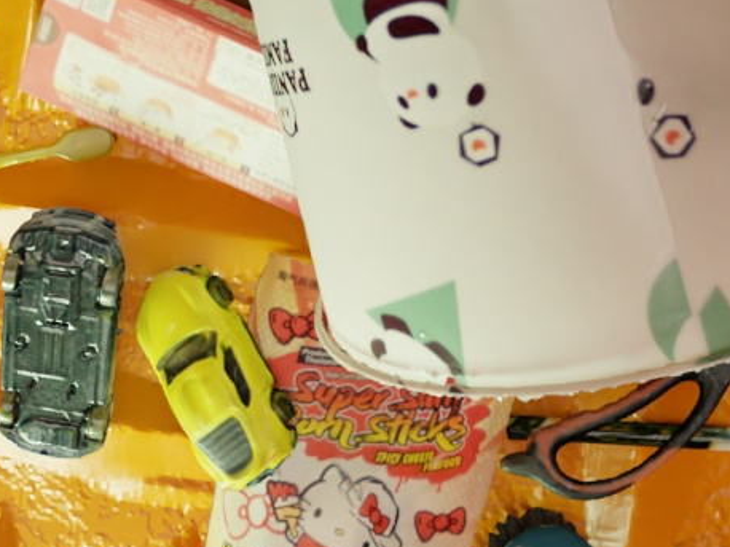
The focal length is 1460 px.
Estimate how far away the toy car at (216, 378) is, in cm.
65.0
